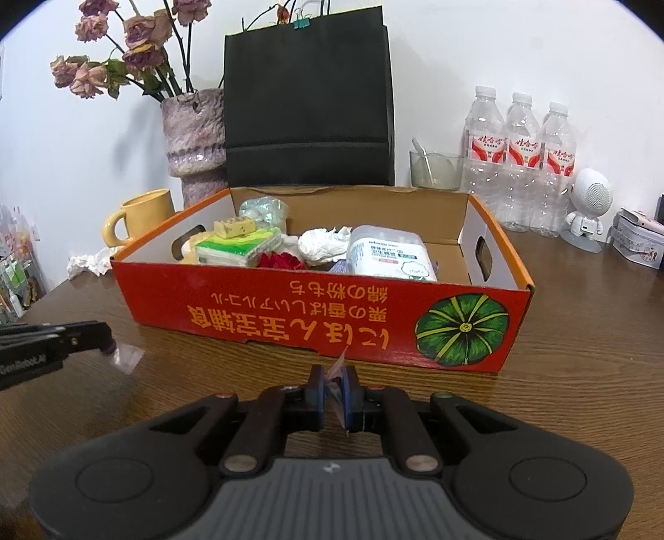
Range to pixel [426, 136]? The camera's distance to pixel [426, 136] comes out to 44.6 centimeters.
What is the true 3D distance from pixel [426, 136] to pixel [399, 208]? The direct distance between pixel [426, 136] and pixel [399, 208] works out to 19.0 centimeters.
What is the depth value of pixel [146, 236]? The distance from the camera to pixel [146, 236] is 26.7 centimeters.
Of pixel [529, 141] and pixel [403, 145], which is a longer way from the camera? Of the pair pixel [529, 141] and pixel [403, 145], the one farther out is pixel [403, 145].
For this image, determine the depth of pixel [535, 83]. The estimated depth of pixel [535, 83] from the camera is 32.9 centimeters.
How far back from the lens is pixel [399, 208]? Along the camera's viewing axis, pixel [399, 208] is 36.8 centimeters out.
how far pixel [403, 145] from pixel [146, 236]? The direct distance between pixel [403, 145] and pixel [146, 236] works out to 41.3 centimeters.
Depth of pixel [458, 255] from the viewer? Measured from the camera, pixel [458, 255] is 35.1 centimeters away.
